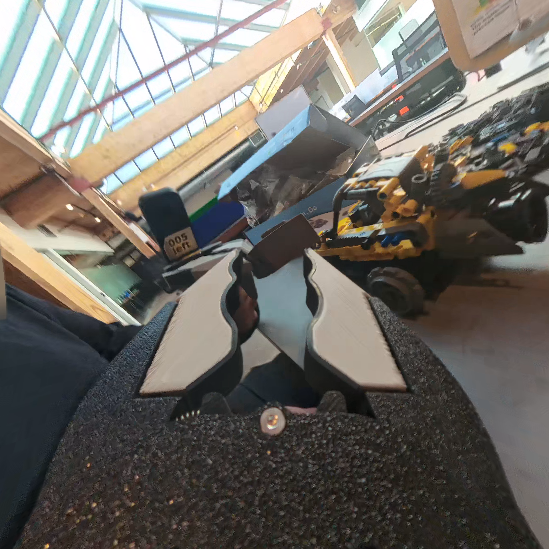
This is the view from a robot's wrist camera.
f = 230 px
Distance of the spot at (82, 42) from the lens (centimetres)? about 425.6 cm
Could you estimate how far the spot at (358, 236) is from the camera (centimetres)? about 18.4 cm
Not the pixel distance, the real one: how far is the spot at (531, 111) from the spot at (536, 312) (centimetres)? about 26.7 cm
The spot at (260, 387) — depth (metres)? about 0.214 m
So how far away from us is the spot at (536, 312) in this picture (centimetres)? about 11.8 cm
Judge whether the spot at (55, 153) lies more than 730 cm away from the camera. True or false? false
